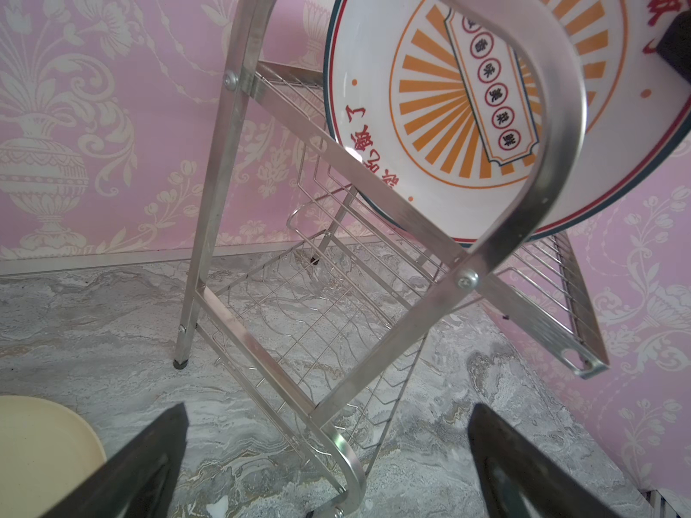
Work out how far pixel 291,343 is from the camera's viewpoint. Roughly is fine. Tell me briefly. Measured from the camera, pixel 291,343 is 46 cm away.
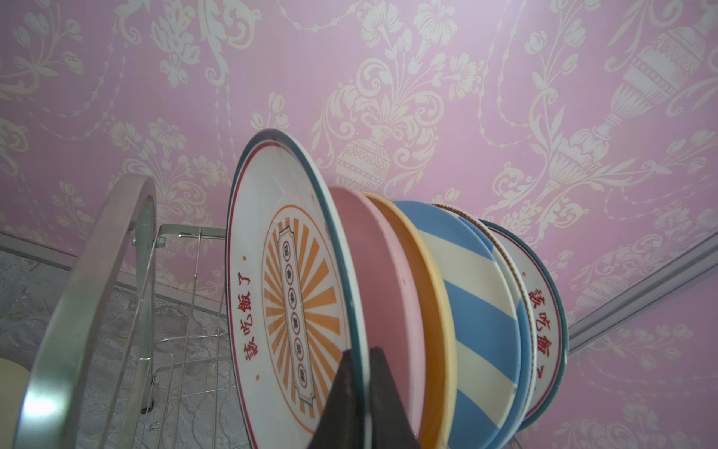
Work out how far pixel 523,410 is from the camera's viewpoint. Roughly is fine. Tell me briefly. Measured from the camera, pixel 523,410 is 16 cm away.
